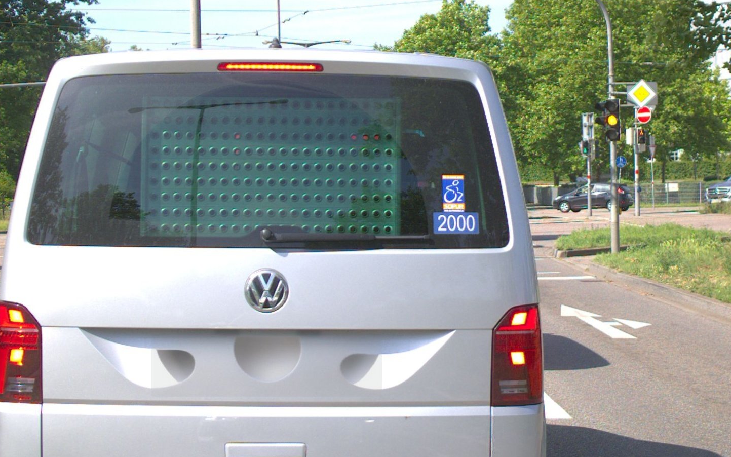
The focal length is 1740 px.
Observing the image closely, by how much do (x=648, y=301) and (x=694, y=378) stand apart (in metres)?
9.32

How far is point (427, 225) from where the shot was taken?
5464 millimetres

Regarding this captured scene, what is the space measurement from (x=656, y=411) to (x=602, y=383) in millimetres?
1750

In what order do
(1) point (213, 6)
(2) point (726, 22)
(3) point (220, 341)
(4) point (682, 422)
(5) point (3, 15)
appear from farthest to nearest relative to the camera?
(5) point (3, 15) → (1) point (213, 6) → (2) point (726, 22) → (4) point (682, 422) → (3) point (220, 341)

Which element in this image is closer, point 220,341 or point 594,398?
point 220,341

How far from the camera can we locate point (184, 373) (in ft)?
17.7

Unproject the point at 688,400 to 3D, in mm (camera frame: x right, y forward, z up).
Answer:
(2290, 12298, -1210)

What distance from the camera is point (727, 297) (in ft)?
70.0

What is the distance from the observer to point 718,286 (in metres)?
23.0

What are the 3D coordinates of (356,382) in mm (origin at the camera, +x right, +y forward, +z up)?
(-28, 5601, -491)

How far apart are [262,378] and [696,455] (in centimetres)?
507

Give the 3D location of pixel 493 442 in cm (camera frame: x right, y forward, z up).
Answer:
(40, 539, -66)

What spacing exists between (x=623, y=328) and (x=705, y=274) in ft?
22.4

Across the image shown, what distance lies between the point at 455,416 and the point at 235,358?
706 mm

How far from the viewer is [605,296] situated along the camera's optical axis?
949 inches

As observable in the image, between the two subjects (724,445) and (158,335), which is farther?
(724,445)

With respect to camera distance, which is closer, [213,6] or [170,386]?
[170,386]

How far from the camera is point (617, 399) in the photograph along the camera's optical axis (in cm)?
1257

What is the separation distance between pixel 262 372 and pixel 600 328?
1353cm

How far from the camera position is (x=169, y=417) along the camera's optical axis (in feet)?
17.7

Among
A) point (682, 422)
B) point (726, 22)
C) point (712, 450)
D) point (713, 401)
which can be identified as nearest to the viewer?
point (712, 450)

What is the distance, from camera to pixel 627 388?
13.2m

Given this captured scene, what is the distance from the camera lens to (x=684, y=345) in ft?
54.7
